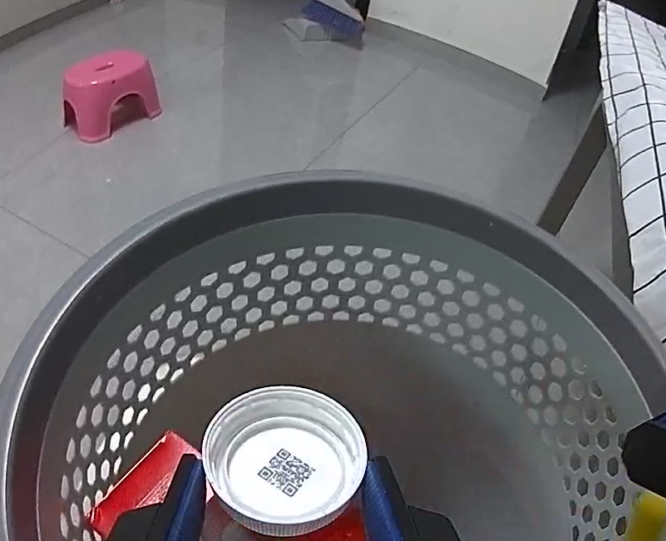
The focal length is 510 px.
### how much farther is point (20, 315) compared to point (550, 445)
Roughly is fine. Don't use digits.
Two feet

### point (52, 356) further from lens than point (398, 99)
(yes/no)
No

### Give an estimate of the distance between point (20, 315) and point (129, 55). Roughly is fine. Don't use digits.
Three feet

